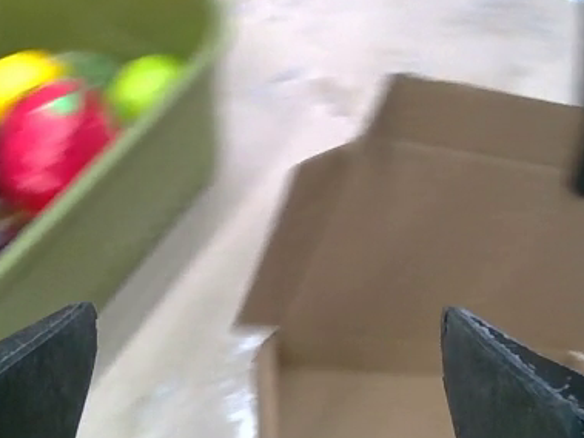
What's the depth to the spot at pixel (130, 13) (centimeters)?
51.8 cm.
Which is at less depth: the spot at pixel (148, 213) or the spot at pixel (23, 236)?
The spot at pixel (23, 236).
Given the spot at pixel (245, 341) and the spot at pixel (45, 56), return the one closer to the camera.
The spot at pixel (245, 341).
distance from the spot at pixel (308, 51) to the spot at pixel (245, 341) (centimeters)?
33.2 cm.
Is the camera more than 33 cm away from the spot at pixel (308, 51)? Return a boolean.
True
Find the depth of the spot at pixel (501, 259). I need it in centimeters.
28.5 cm.
